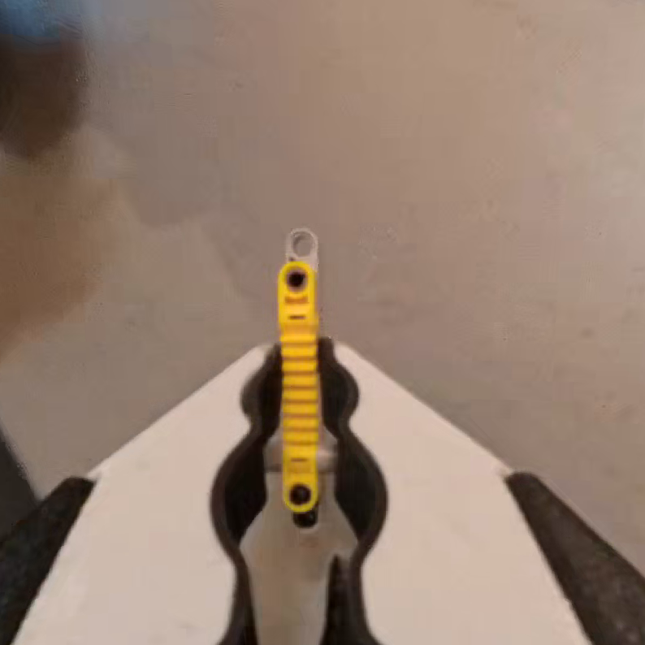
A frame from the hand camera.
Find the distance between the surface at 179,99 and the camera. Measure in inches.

approximately 9.6 in

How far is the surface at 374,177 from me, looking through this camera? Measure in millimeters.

approximately 210 mm

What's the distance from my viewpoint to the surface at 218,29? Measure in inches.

approximately 9.6 in

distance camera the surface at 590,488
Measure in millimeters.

approximately 167 mm

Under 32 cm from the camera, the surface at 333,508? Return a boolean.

true

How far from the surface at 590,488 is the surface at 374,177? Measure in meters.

approximately 0.110 m

